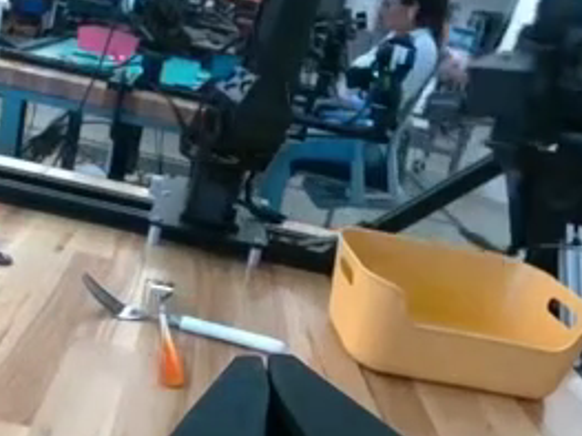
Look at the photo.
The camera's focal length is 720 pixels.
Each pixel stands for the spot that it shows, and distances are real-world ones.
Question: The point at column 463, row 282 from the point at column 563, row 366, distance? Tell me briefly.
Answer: Around 13.7 cm, point to point.

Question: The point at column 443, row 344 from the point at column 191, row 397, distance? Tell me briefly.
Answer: Around 21.0 cm, point to point.

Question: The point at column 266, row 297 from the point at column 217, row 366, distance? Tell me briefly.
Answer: Around 16.1 cm, point to point.

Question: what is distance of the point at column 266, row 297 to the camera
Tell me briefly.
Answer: That's 66.8 cm.

